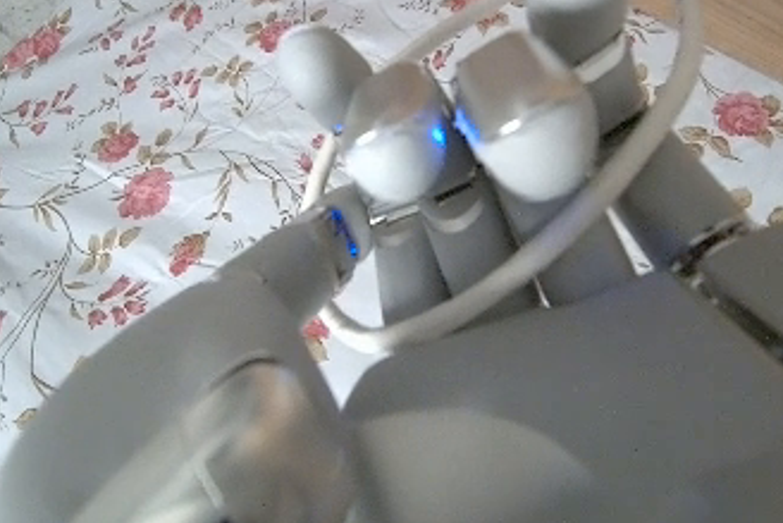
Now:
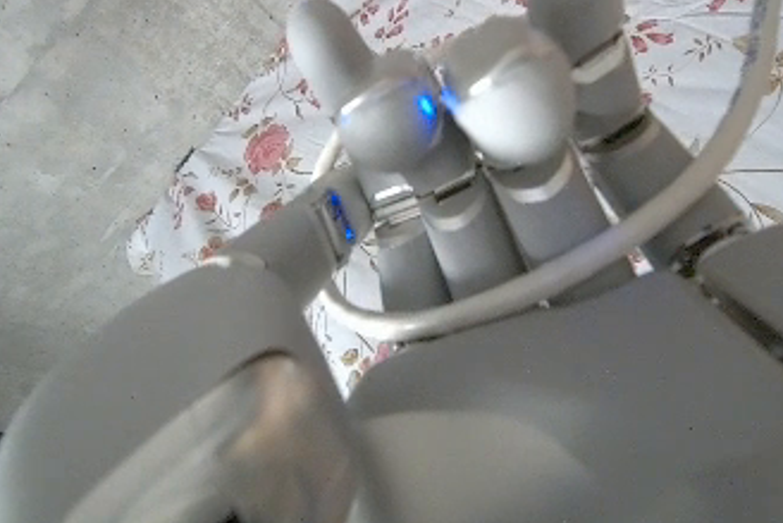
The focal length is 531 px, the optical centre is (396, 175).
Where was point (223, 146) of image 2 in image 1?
out of view
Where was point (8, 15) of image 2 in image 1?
out of view
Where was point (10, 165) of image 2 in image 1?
out of view
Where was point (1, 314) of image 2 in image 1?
out of view
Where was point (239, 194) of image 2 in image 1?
out of view
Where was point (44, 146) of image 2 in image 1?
out of view
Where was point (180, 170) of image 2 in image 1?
out of view
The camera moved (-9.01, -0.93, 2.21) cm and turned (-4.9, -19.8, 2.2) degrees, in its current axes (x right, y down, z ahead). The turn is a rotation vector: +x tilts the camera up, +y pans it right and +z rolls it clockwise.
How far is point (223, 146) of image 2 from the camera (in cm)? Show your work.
Match in image 1: out of view, so can't triangulate
Estimated depth ~ 84.2 cm
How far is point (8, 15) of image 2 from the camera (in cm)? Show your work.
Match in image 1: out of view, so can't triangulate
Estimated depth ~ 76.5 cm
